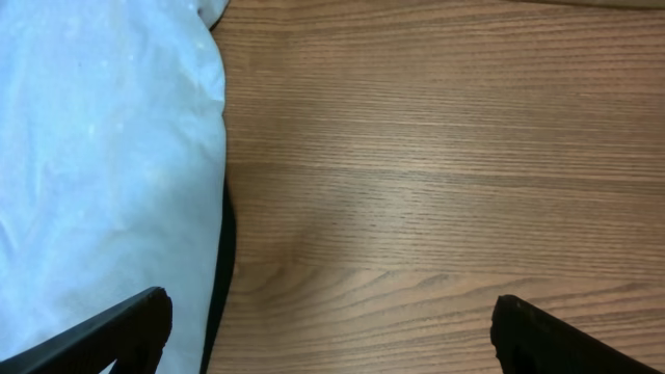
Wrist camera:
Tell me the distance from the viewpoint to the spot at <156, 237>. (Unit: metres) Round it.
approximately 0.28 metres
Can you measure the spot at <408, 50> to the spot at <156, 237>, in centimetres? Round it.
approximately 27 centimetres
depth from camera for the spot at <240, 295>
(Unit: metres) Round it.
approximately 0.30 metres
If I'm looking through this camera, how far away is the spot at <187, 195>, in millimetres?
approximately 273 millimetres
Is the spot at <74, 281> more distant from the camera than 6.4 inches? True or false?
true
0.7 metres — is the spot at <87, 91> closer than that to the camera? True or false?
true
